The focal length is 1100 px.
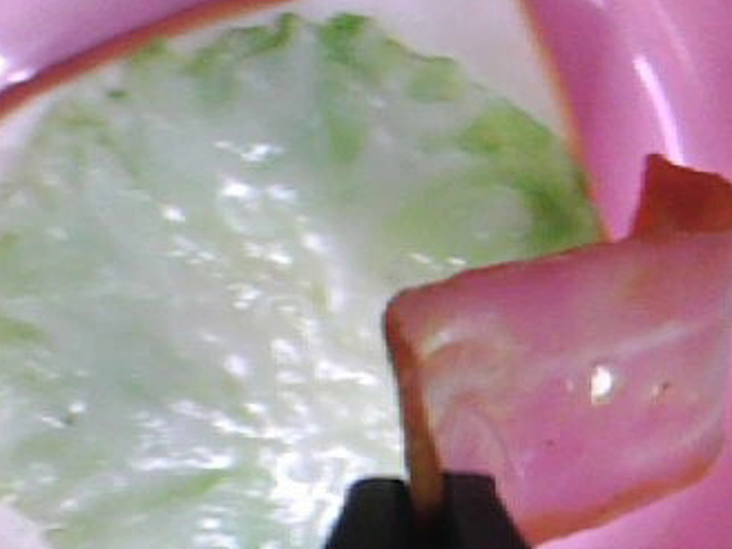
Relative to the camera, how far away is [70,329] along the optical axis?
0.615ft

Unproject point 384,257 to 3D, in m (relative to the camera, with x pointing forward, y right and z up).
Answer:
(0.189, 0.003, 0.003)

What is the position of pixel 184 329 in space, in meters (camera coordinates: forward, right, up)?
(0.190, -0.031, -0.009)

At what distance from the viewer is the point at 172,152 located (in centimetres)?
18.3

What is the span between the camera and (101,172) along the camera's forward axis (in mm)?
183

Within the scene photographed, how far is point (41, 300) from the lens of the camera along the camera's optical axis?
186mm

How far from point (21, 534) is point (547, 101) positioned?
122 mm

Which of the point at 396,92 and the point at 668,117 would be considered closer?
the point at 396,92

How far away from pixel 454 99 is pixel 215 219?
1.79 inches

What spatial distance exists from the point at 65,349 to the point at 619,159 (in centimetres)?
10.7

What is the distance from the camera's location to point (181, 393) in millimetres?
194

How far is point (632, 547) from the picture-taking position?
0.761 feet

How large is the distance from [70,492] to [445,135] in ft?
0.298

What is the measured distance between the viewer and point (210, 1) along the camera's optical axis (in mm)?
197

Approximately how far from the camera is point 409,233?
0.619ft

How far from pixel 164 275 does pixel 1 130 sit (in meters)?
0.035

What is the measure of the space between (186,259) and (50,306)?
0.024 metres

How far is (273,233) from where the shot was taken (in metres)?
0.187

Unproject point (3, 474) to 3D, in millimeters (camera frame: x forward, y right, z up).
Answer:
(196, -63, -35)
